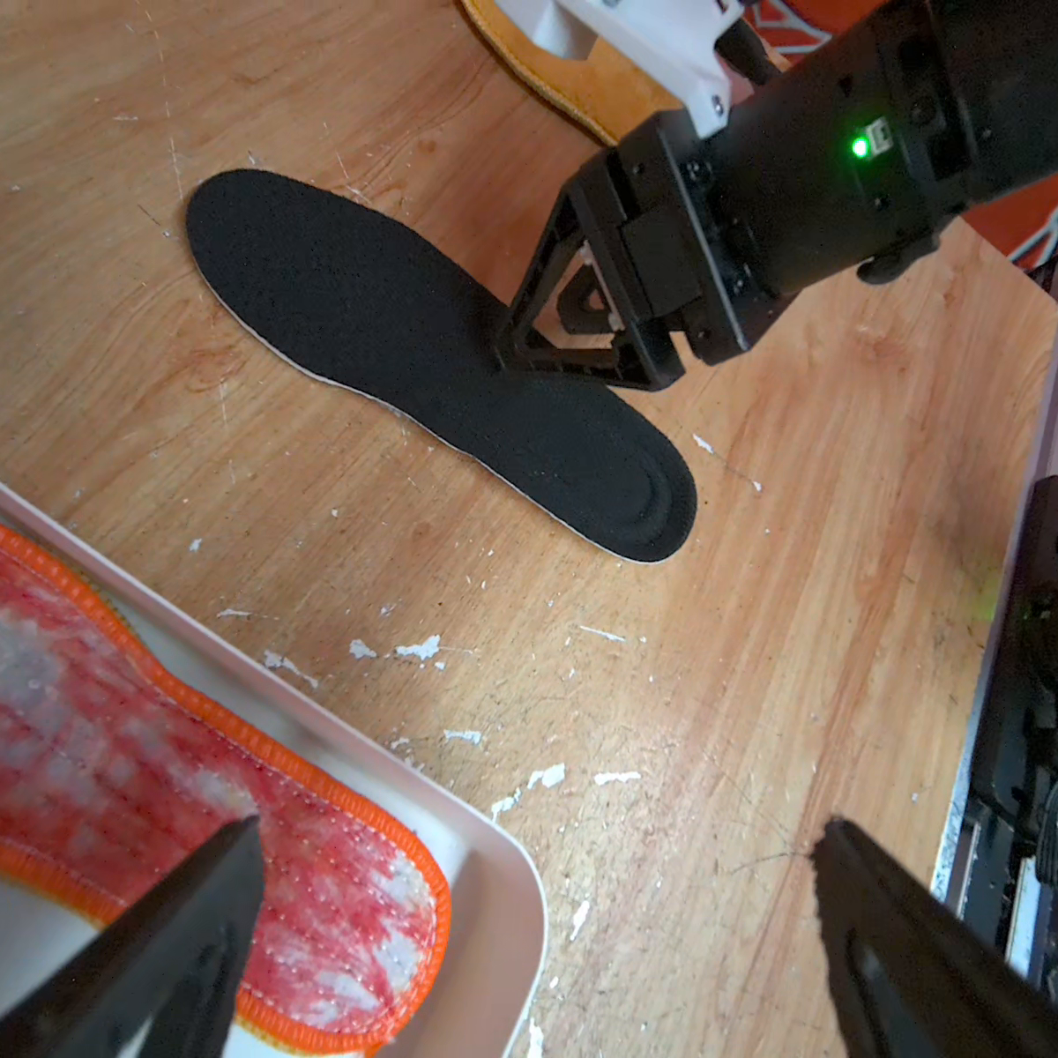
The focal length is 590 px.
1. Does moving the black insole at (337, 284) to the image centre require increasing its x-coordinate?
yes
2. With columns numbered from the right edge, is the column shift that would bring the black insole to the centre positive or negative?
negative
